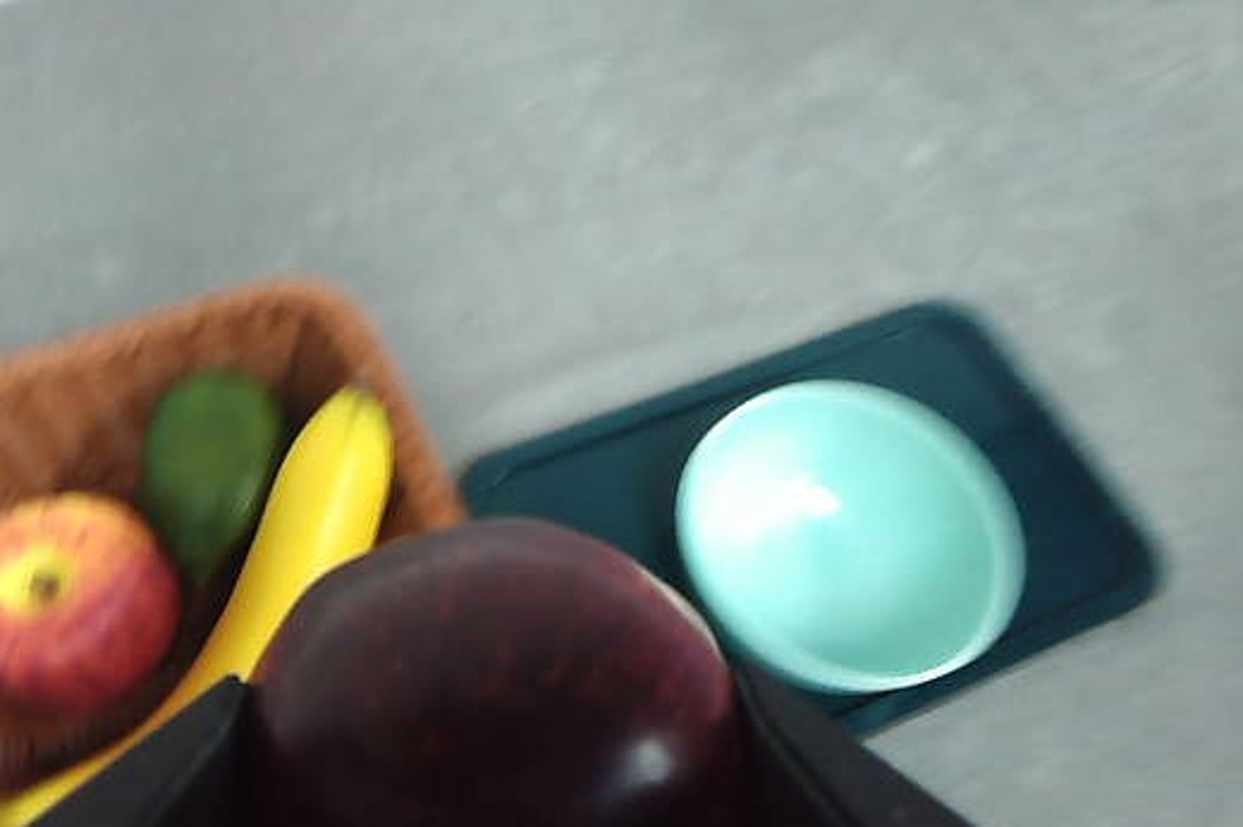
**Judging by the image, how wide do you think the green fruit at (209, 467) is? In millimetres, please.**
Roughly 45 millimetres

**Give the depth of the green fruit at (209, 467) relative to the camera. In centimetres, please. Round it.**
Roughly 39 centimetres

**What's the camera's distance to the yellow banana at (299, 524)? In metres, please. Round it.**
Roughly 0.38 metres

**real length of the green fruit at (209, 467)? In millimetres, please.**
Roughly 70 millimetres

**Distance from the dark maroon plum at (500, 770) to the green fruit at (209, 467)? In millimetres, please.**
Roughly 310 millimetres

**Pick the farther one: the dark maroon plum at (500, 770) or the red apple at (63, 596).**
The red apple

